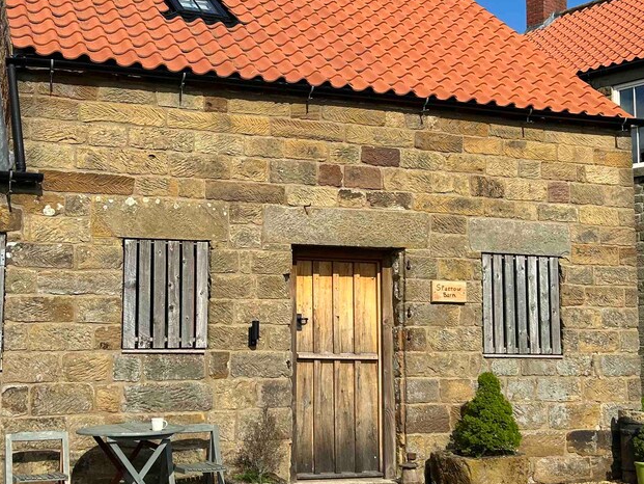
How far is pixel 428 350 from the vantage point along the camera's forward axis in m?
9.46

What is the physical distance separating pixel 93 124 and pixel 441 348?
384 cm

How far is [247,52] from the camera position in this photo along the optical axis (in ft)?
31.3

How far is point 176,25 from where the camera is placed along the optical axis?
9781 mm

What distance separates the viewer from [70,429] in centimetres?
804

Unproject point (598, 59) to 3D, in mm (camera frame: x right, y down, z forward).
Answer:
(4765, -3142, 17394)

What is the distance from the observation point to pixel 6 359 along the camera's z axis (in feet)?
25.9

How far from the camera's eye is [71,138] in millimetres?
8277

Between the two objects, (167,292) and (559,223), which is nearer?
(167,292)

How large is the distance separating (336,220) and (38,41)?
3082 millimetres

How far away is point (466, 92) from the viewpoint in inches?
389

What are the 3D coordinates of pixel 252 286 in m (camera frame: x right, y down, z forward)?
(-0.62, 0.39, 8.85)

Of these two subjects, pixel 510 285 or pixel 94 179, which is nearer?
pixel 94 179

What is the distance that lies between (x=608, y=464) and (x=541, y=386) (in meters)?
1.06

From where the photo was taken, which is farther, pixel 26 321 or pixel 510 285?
pixel 510 285

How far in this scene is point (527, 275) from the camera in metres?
10.00

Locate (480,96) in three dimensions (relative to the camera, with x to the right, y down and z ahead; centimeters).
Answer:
(156, -144, 991)

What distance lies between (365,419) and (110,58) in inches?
161

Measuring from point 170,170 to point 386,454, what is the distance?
3.37 meters

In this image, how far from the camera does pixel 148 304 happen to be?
8.43 meters

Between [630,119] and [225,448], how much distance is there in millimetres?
5376
